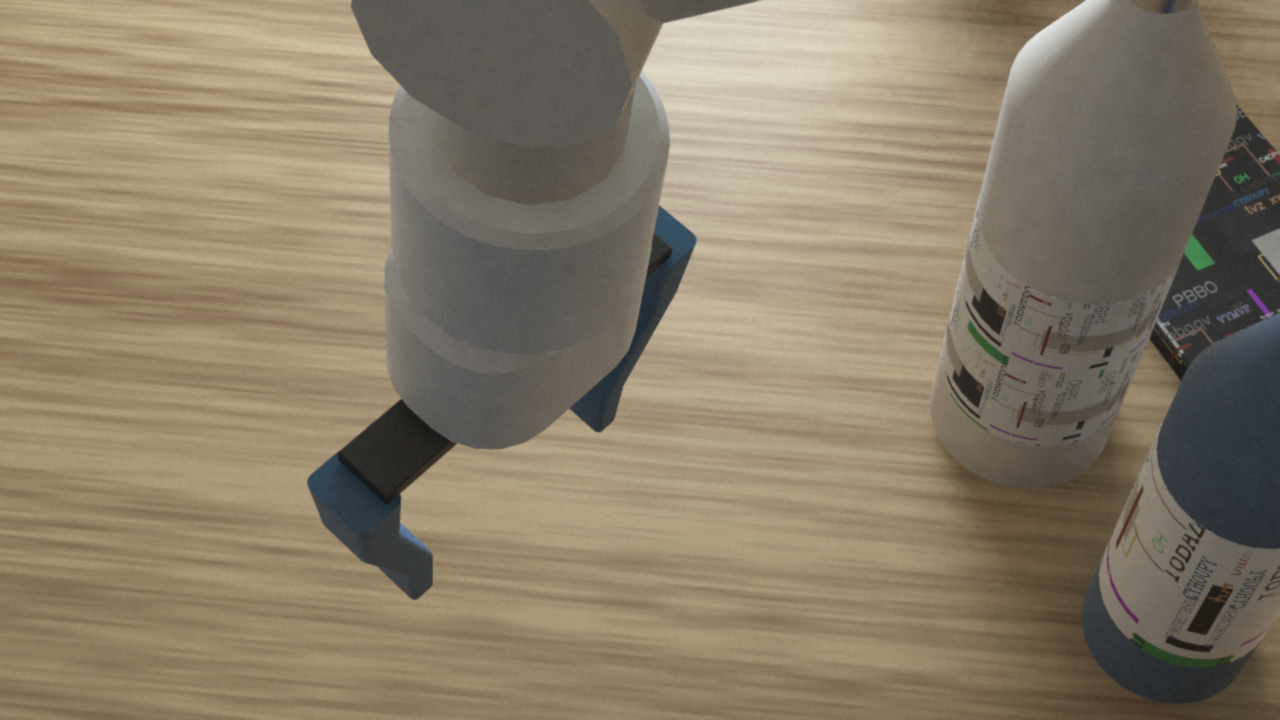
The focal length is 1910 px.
### Depth to pixel (495, 224), please.
about 46.4cm

### Do you think pixel (1141, 396) or pixel (401, 230) is closer to the camera?
pixel (401, 230)

### Which object has the greater depth, pixel (882, 163) or pixel (1170, 208)?
pixel (882, 163)

### Which is further off, pixel (979, 173) or pixel (558, 368)?
pixel (979, 173)

### Quick check: how far is pixel (401, 230) from pixel (558, 368)?
about 6.6cm

